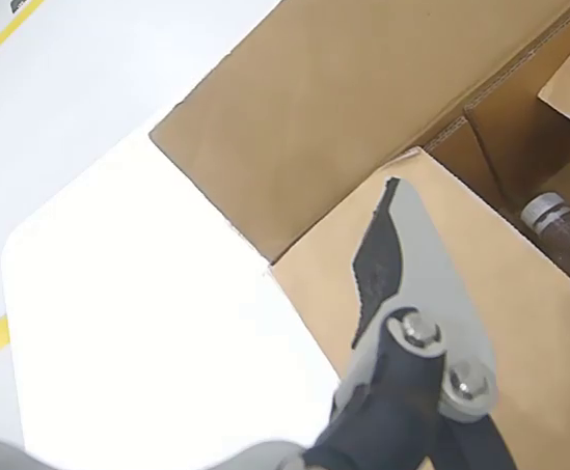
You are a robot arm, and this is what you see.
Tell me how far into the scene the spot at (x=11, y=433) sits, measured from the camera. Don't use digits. one thousand three hundred fifty-one millimetres
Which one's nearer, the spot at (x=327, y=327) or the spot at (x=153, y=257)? the spot at (x=327, y=327)
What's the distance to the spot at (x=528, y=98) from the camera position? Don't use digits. three hundred twenty-nine millimetres
